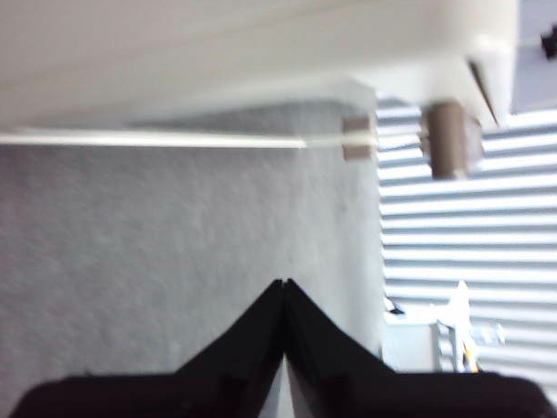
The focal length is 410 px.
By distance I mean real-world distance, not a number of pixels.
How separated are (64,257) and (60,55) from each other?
0.464ft

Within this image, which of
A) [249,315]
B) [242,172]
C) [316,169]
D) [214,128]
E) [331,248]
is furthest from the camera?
[331,248]

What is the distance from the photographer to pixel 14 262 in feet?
0.640

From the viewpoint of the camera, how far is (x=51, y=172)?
0.694ft

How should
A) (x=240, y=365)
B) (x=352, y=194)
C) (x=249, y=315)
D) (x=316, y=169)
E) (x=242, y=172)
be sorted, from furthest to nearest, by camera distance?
(x=352, y=194) > (x=316, y=169) > (x=242, y=172) > (x=249, y=315) > (x=240, y=365)

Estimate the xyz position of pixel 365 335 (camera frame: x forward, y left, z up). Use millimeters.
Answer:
(679, -142, -207)

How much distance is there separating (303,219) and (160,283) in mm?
224

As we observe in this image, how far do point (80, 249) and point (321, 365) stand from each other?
0.185 m

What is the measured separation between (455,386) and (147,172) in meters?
0.243

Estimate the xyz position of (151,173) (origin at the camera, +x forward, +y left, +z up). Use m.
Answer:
(0.270, 0.082, 0.023)

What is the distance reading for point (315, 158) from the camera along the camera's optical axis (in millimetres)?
503

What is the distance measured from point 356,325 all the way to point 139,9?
1.992 ft

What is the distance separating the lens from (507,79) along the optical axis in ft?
0.458

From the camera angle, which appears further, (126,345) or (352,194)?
(352,194)

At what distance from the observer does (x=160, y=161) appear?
27.8cm

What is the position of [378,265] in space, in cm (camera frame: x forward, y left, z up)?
(75.3, -18.1, -10.3)

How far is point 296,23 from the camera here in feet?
0.257

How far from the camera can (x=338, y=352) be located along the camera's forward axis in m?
0.085

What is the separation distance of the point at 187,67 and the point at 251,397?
0.228 ft

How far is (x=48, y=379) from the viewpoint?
209mm

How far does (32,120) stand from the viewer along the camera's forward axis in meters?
0.127

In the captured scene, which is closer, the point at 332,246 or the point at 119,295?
the point at 119,295
